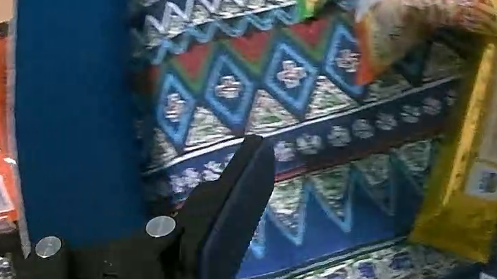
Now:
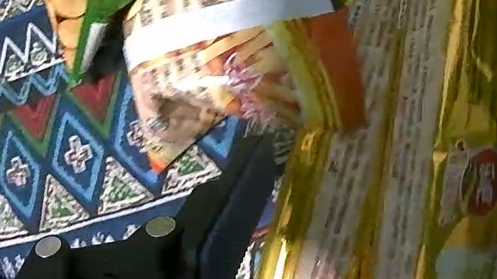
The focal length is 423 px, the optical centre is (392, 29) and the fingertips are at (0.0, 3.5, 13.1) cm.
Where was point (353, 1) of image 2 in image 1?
out of view
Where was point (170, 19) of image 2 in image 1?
out of view
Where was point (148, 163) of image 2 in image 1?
[354, 80]
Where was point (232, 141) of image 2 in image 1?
[419, 64]
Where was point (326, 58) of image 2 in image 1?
out of view
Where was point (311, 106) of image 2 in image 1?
out of view
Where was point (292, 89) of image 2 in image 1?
[492, 7]
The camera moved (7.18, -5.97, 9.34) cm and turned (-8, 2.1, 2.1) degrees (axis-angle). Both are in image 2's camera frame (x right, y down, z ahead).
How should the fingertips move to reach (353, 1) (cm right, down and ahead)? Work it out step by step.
In image 1: out of view, so can't triangulate
Depth ≈ 14.3 cm
Right of the camera = (x - centre x) * depth / focal length = (353 - 392) * 14.3 / 423 = -1.3 cm
Down from the camera = (y - centre y) * depth / focal length = (1 - 29) * 14.3 / 423 = -0.9 cm
From the fingertips = (right, down, depth) - fingertips = (-1.3, -0.9, 14.3) - (0.0, 3.5, 13.1) = (-1.3, -4.4, 1.2) cm
Would closing now pinch that exact spot? no
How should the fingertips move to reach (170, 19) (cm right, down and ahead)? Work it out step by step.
In image 1: out of view, so can't triangulate
Depth ≈ 11.5 cm
Right of the camera ≈ -6.7 cm
Down from the camera ≈ -0.3 cm
From the fingertips = (right, down, depth) - fingertips = (-6.7, -0.3, 11.5) - (0.0, 3.5, 13.1) = (-6.7, -3.8, -1.6) cm
Would closing now pinch that exact spot? no
